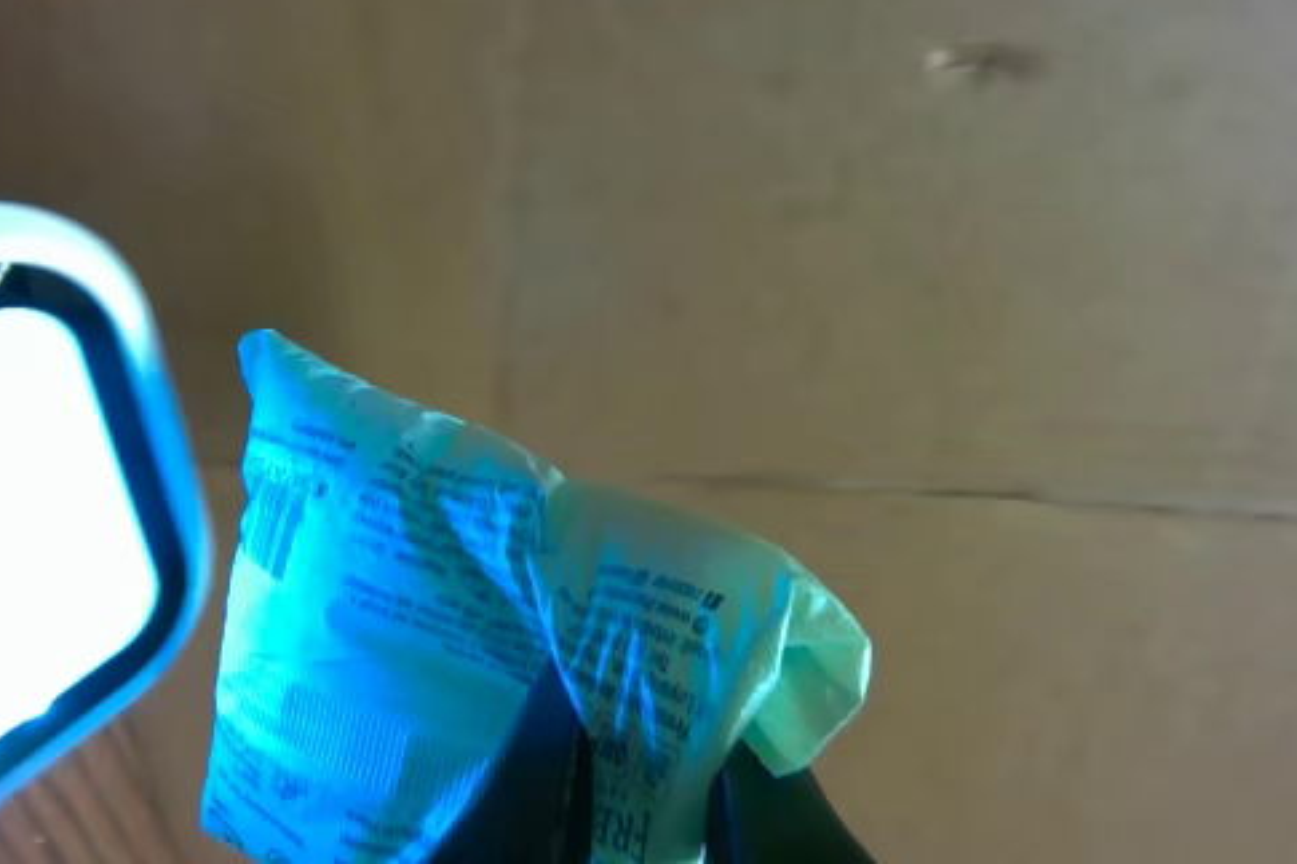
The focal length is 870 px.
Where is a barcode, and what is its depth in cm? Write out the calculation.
Pixel: (276, 488)
Endpoints: (257, 562), (282, 472)
Size in the image = sqrt((282 - 257)^2 + (562 - 472)^2) = 93 px
True size: about 1.1 cm
Depth = focal length * true size / size in the image = 870 * 1.1 / 93 = 10.3 cm
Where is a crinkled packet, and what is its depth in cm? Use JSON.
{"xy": [445, 568], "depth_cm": 9.4}
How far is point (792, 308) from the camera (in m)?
0.19
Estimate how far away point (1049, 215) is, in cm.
17.8
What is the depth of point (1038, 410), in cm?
19.7
